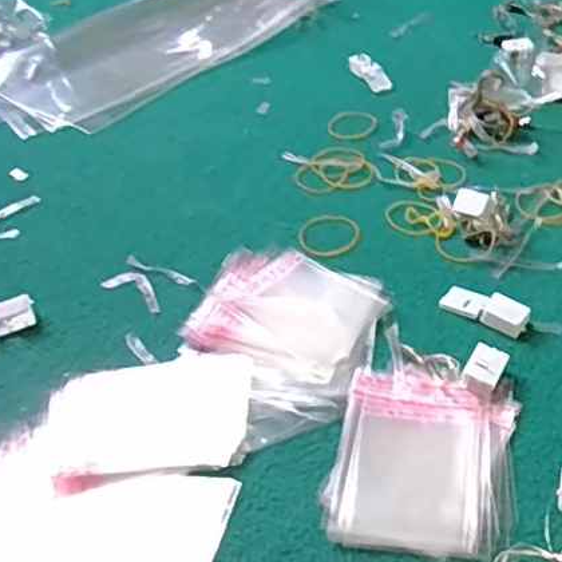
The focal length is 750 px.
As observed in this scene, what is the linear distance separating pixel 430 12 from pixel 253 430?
1.828 feet

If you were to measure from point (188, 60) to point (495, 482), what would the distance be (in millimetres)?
564

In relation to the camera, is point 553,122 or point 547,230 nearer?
point 547,230

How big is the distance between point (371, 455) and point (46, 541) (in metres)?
0.17

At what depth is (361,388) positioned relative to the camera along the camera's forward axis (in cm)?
41.7

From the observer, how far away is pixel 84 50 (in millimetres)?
798

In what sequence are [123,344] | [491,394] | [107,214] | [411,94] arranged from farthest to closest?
[411,94] → [107,214] → [123,344] → [491,394]

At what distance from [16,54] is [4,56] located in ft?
0.04

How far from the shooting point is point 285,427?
41.5 cm

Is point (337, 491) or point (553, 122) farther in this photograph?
point (553, 122)

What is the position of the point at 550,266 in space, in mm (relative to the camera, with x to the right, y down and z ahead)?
(178, -9, 480)

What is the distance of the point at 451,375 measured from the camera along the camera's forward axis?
41.3cm

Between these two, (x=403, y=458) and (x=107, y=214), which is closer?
(x=403, y=458)

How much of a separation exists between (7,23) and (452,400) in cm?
65.4

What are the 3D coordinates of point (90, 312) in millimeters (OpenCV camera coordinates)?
(-122, 21, 507)

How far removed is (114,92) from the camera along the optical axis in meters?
0.74

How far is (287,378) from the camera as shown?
17.21 inches

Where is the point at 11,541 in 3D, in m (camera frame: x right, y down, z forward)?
(-0.131, 0.128, 0.387)

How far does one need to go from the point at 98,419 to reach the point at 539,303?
271mm

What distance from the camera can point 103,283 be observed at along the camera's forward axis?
52.4 cm

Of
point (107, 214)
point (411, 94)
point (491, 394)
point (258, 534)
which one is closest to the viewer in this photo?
point (258, 534)

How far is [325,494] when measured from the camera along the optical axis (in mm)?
376

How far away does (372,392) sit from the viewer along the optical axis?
0.41 meters
